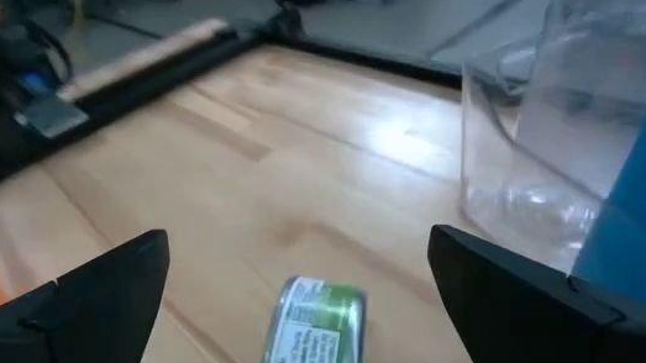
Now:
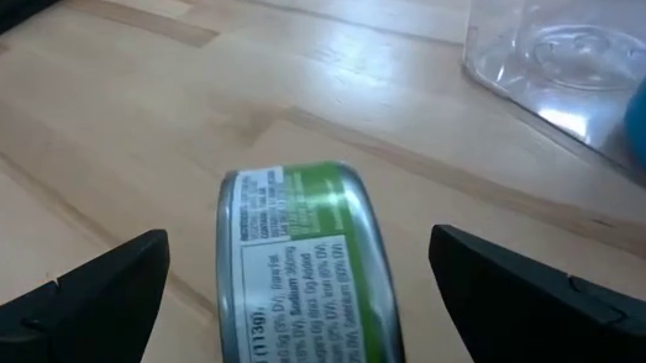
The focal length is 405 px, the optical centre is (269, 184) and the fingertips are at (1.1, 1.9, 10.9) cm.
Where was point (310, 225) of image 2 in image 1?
[324, 321]
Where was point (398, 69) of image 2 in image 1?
[409, 200]
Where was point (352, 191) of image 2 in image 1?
[355, 309]
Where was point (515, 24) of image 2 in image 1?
[501, 175]
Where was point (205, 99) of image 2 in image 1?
[255, 206]
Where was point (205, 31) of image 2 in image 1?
[262, 147]
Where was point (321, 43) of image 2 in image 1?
[351, 170]
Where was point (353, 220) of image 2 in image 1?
[348, 327]
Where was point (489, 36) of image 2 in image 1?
[481, 182]
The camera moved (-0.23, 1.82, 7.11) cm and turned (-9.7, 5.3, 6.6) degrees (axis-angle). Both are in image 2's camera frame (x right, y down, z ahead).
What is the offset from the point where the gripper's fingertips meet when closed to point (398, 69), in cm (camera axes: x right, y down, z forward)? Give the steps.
In image 1: (409, 200)
Lens distortion: small
With the camera's turn undone = (409, 200) rotated by (9.7, -5.3, -6.6) degrees = (366, 118)
Disparity in y = 118 - 69 = 49 px
Pixels from centre = 118 - 184 = -66 px
Depth = (focal length · move down - pixels from centre · move ahead) / disparity = (405 · 1.82 - (-66) · 7.11) / 49 = (737.1 - (-469.26)) / 49 = 1206.36 / 49 = 24.6 cm
Right of the camera = (x - centre x) · depth / focal length = (398 - 269) · 24.6 / 405 = 7.8 cm
Down from the camera = (y - centre y) · depth / focal length = (69 - 184) · 24.6 / 405 = -7.0 cm
From the fingertips = (right, down, depth) - fingertips = (7.8, -7.0, 24.6) - (1.1, 1.9, 10.9) = (6.7, -8.9, 13.7) cm
Would the fingertips close on that exact spot? no
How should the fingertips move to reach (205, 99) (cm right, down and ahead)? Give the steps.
In image 1: (255, 206)
Lens distortion: small
With the camera's turn undone = (255, 206) rotated by (9.7, -5.3, -6.6) degrees = (216, 141)
Disparity in y = 141 - 99 = 42 px
Pixels from centre = 141 - 184 = -43 px
Depth = (focal length · move down - pixels from centre · move ahead) / disparity = (405 · 1.82 - (-43) · 7.11) / 42 = (737.1 - (-305.73)) / 42 = 1042.83 / 42 = 24.8 cm
Right of the camera = (x - centre x) · depth / focal length = (205 - 269) · 24.8 / 405 = -3.9 cm
Down from the camera = (y - centre y) · depth / focal length = (99 - 184) · 24.8 / 405 = -5.2 cm
From the fingertips = (right, down, depth) - fingertips = (-3.9, -5.2, 24.8) - (1.1, 1.9, 10.9) = (-5.0, -7.1, 13.9) cm
Would the fingertips close on that exact spot? no
